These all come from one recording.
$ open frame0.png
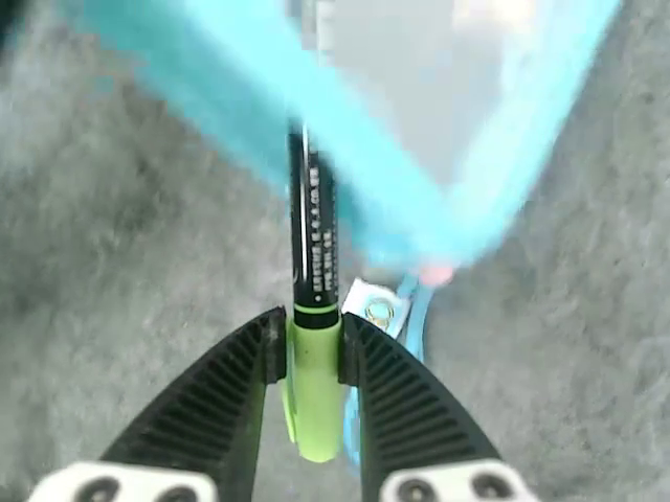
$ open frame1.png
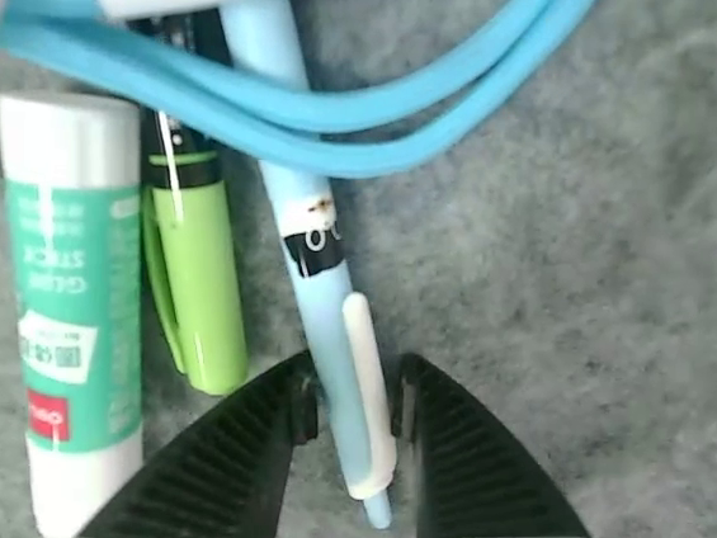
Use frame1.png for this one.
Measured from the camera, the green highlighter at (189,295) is 10.4 cm away.
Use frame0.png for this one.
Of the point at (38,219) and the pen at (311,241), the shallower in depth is the pen at (311,241).
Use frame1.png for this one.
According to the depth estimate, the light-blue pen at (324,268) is 10.6 cm from the camera.
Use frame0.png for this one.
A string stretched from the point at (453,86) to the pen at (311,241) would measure 10.9 cm.
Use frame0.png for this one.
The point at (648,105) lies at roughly 19.7 cm from the camera.
